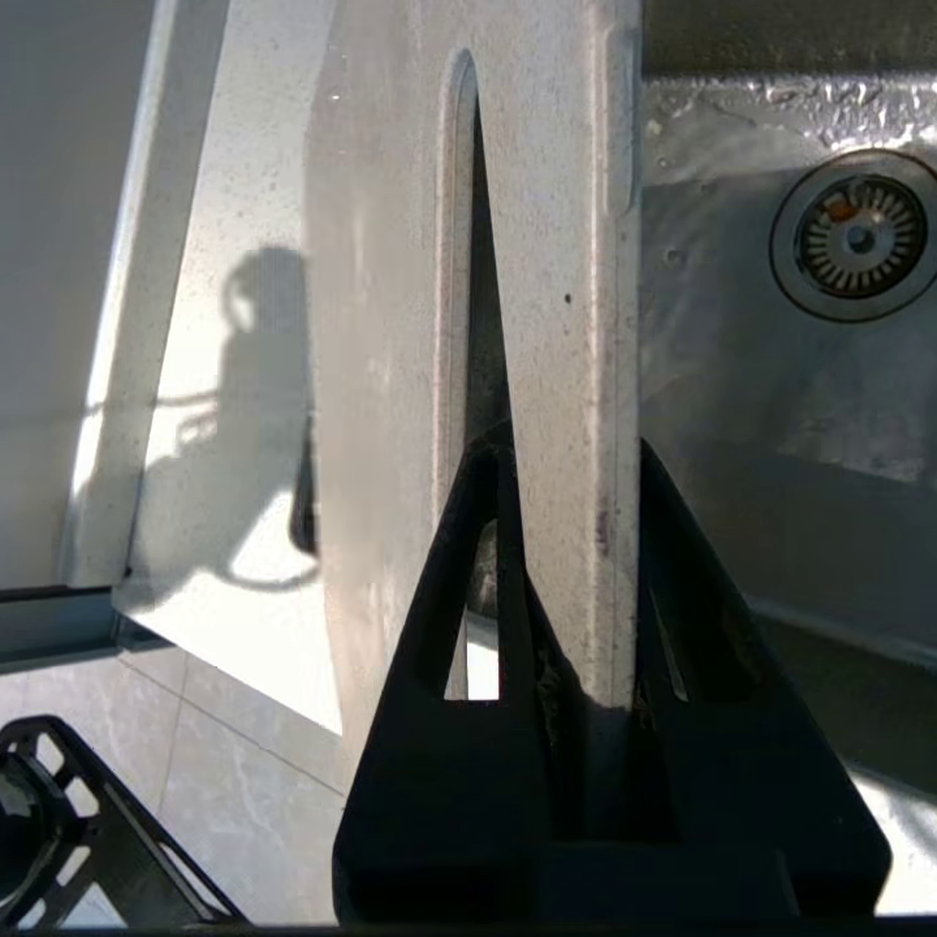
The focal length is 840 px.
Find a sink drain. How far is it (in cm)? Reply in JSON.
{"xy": [863, 223], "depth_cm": 56.0}
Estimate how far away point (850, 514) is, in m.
0.554
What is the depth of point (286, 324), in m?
0.559
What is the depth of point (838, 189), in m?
0.568
